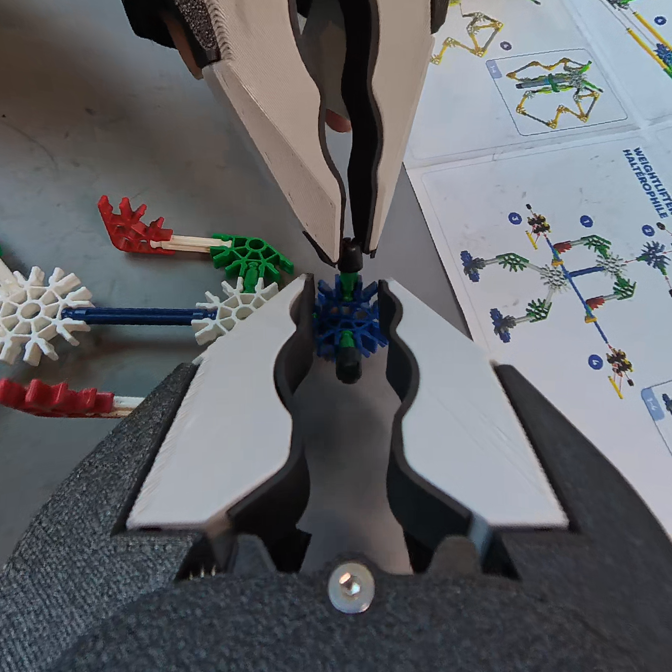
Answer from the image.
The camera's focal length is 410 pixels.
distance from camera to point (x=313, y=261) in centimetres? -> around 18.3 cm
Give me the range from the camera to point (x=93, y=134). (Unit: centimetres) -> around 19.4 cm
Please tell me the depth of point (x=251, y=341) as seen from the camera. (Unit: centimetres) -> around 10.4 cm
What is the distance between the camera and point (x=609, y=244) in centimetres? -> around 19.8 cm
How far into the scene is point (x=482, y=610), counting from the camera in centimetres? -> around 5.0 cm
